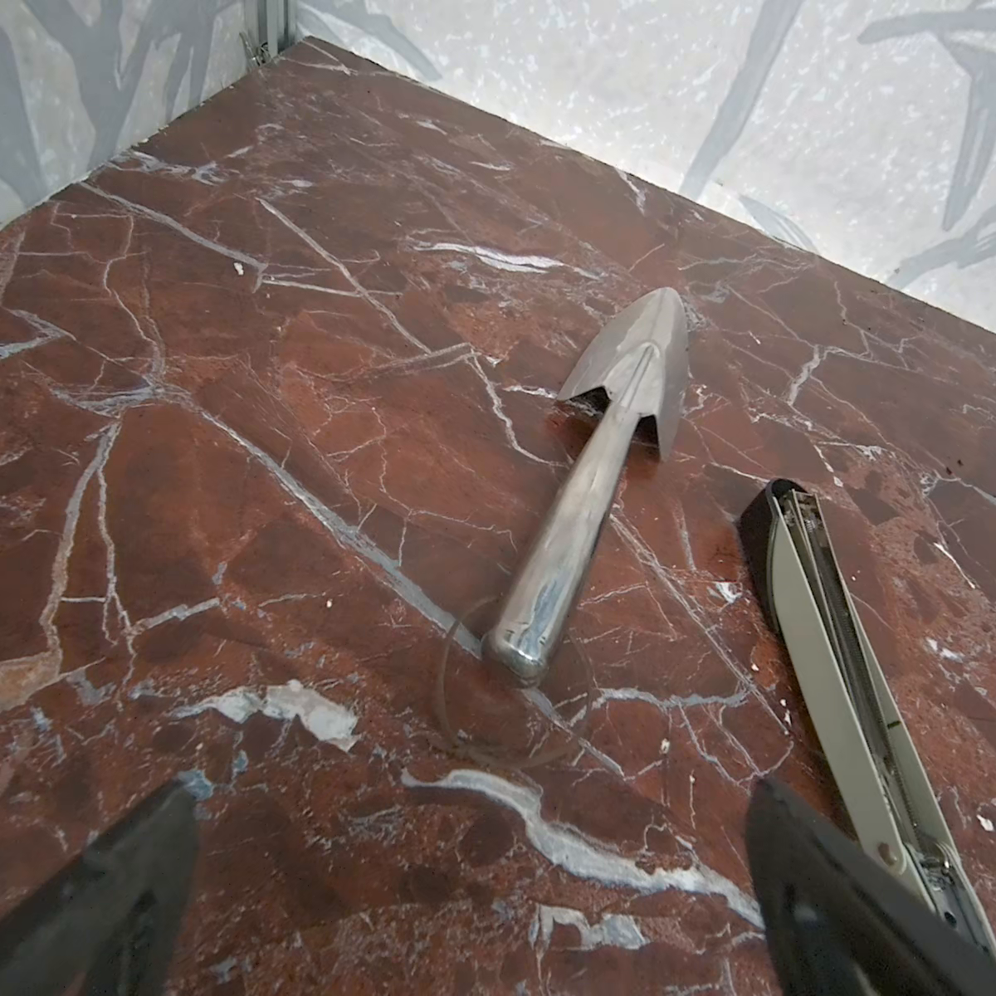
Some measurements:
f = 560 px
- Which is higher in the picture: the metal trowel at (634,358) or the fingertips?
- the metal trowel at (634,358)
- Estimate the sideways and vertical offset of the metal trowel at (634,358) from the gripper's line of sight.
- right by 88 mm / up by 18 mm
